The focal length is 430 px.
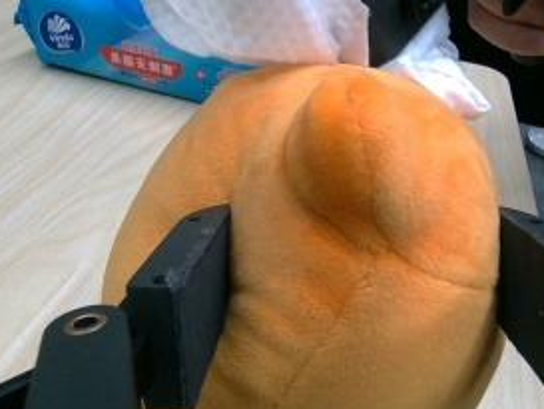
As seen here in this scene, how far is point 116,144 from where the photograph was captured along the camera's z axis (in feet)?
0.92

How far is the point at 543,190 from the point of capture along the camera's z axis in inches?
50.88

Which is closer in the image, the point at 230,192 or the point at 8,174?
the point at 230,192

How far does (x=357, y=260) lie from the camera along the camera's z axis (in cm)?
7.5

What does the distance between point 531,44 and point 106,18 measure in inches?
10.23

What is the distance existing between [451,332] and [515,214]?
0.102 feet

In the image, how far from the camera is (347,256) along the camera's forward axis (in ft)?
0.25

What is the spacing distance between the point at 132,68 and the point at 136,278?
0.28 meters

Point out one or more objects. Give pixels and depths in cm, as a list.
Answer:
- plush (355,228): 7.6 cm
- tissue (258,12): 10.2 cm

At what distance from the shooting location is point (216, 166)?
0.10 m

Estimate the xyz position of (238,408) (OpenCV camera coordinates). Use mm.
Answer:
(-6, 37, 79)

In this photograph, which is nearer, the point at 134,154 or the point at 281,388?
the point at 281,388

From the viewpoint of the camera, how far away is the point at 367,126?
7.4cm

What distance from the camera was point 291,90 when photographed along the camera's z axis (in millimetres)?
95

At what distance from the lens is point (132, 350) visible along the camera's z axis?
2.50 inches

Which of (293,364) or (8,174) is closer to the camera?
(293,364)

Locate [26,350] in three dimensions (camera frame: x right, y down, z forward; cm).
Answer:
(-9.5, 5.7, 17.9)
